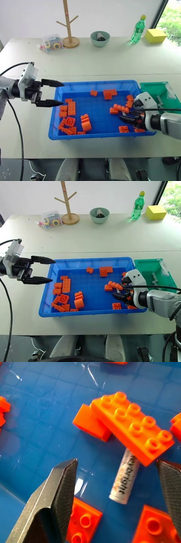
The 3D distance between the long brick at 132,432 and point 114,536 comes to 82 millimeters.
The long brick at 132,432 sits 98 millimeters from the camera.
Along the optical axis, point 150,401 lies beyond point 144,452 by 36 millimeters.
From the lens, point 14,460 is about 166 millimeters away.
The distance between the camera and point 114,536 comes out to 115 millimeters.
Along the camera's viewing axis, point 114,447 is 131 millimeters out.
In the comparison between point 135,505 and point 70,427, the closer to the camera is point 135,505.
